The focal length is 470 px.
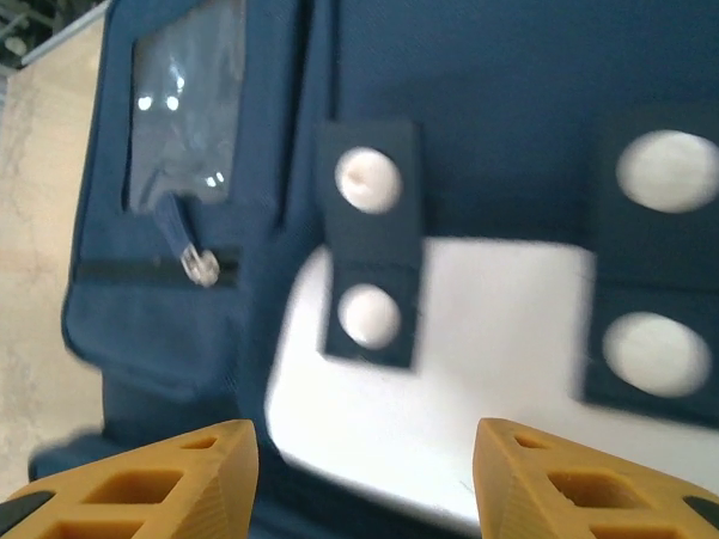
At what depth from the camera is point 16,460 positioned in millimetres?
459

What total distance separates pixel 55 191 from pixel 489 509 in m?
0.530

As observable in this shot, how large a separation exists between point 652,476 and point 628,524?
1.4 cm

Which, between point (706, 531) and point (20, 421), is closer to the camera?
point (706, 531)

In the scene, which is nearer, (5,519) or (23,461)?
(5,519)

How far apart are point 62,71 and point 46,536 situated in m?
0.586

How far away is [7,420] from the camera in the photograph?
485 mm

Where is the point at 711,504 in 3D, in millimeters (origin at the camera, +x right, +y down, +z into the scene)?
(47, 31, 61)

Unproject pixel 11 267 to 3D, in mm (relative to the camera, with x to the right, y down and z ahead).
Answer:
(-395, -3, 533)

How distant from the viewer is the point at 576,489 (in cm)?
7.3

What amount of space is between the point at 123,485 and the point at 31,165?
0.591 metres

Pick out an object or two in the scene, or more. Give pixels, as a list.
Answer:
- zip puller [196, 267]

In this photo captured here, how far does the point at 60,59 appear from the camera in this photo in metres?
0.517

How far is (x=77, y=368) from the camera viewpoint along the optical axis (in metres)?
0.400

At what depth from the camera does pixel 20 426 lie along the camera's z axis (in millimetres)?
461

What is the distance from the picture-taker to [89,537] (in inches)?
2.38

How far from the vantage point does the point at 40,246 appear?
1.595 ft
